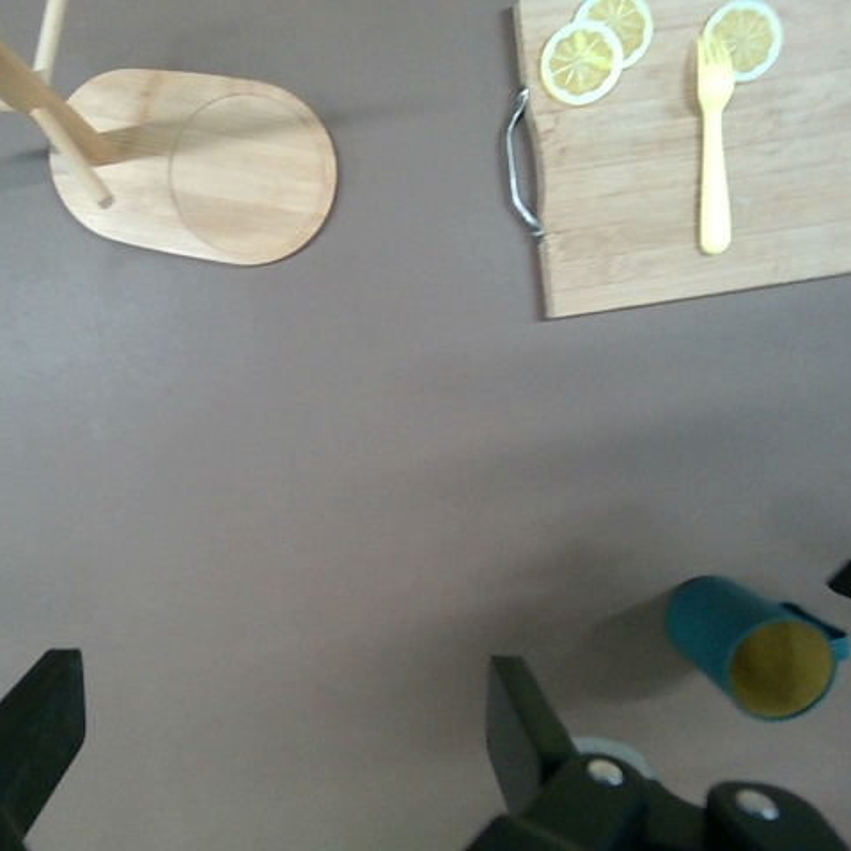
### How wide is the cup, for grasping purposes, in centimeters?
7.9

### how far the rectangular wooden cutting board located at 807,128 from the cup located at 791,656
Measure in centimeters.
41.0

